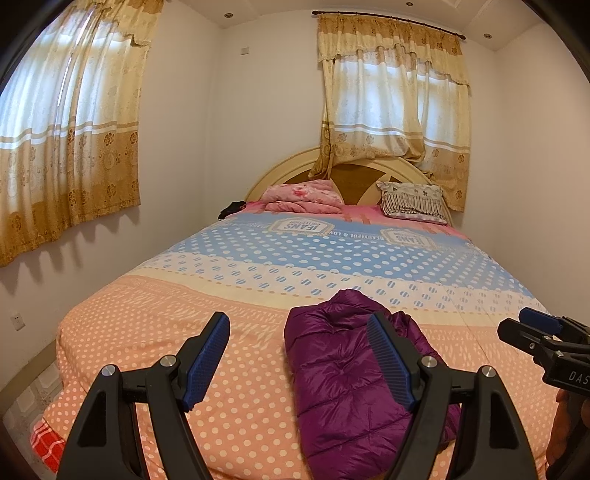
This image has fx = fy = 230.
Of the two, pixel [378, 436] and pixel [357, 147], which one is farther back? pixel [357, 147]
Of the two, pixel [386, 191] and pixel [339, 228], which one is farther back? pixel [386, 191]
Of the two, pixel [487, 274] and pixel [236, 346], which one is farther back? pixel [487, 274]
From where this photo was taken, how far away is pixel [450, 215], in meters? Leave out the unit. 1.634
How distant is pixel [339, 228] from pixel [236, 346], in meters? Leave out the unit. 0.921
